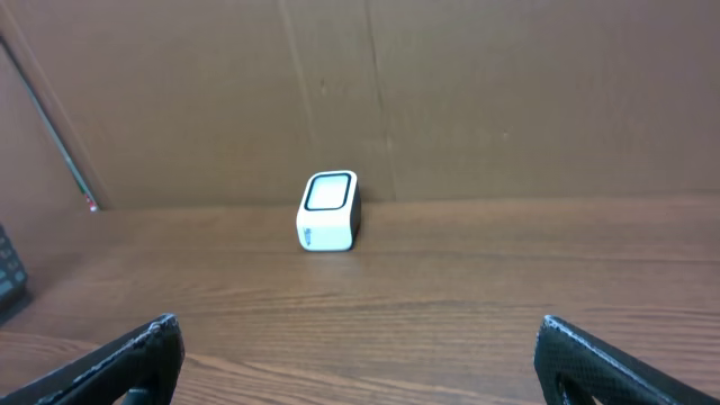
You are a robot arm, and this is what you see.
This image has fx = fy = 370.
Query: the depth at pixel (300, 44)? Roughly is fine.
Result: 62 cm
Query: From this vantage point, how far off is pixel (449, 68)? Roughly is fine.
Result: 57 cm
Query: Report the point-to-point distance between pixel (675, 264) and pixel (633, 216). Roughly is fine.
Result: 11 cm
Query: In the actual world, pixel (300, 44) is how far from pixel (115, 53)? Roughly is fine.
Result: 42 cm
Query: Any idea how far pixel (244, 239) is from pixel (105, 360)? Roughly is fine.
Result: 63 cm
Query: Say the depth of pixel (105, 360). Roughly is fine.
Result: 7 cm
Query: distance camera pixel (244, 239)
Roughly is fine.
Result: 68 cm
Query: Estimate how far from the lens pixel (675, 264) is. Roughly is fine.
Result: 43 cm
